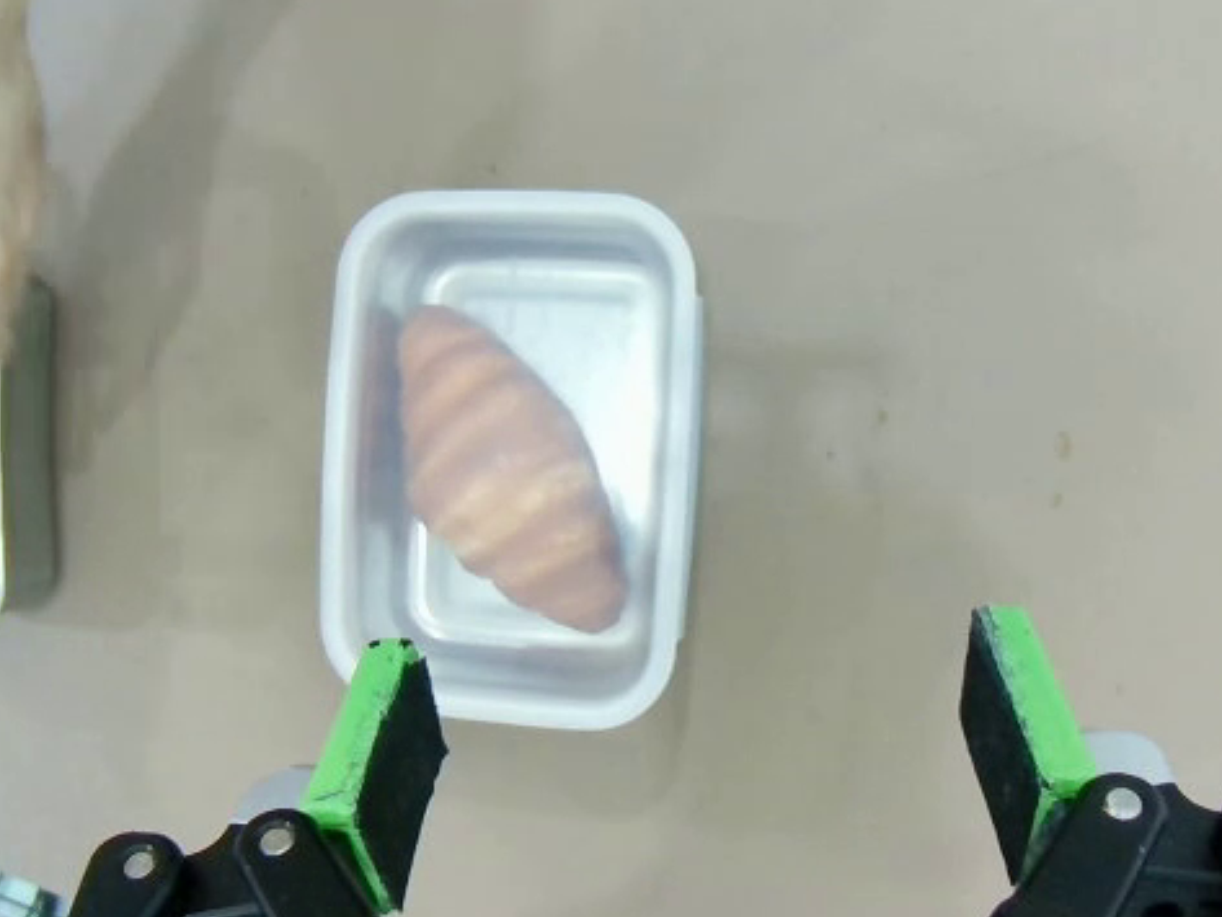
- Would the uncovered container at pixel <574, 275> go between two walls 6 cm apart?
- No.
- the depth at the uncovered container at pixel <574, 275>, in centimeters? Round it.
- 38 cm, roughly.
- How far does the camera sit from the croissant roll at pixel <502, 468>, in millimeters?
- Depth: 347 mm.
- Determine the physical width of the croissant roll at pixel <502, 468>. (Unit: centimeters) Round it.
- 7 cm or so.
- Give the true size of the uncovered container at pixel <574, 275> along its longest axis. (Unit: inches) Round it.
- Roughly 8 in at its longest.
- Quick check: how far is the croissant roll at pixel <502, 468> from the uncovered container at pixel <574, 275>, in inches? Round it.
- 4 in or so.
